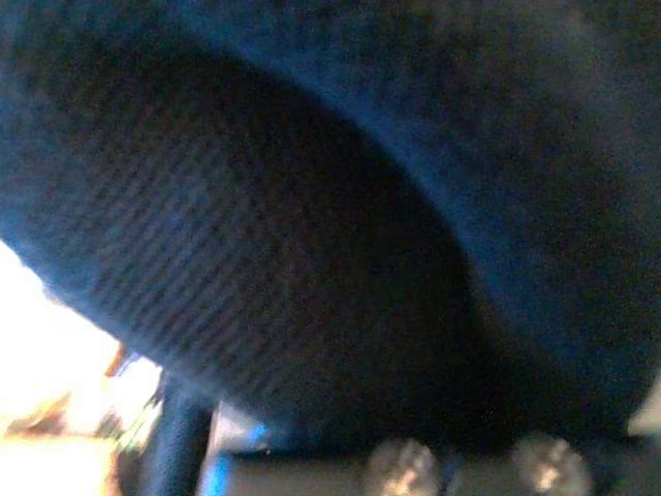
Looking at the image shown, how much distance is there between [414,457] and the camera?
2.67 inches

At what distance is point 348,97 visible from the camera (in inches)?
2.42

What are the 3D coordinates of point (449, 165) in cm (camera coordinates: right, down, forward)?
(1.8, -1.2, 6.4)

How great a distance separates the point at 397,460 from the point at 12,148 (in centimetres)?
8.0

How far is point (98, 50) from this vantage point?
0.062m

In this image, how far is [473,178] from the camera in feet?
0.211

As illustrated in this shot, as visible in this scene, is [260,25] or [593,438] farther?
[593,438]

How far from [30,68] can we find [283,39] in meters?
0.040

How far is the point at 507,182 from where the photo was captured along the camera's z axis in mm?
64

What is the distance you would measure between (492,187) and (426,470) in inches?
1.83

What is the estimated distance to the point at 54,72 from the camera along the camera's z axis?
0.209 feet

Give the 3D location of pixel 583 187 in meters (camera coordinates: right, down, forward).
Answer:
(0.038, -0.008, 0.063)

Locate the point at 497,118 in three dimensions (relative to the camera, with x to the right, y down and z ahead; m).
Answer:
(0.024, -0.018, 0.059)

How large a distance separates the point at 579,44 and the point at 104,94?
0.070 metres

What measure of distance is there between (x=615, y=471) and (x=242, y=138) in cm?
8.1

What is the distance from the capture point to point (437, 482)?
6.7 cm

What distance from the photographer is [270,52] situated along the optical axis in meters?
0.059

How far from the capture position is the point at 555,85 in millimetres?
57
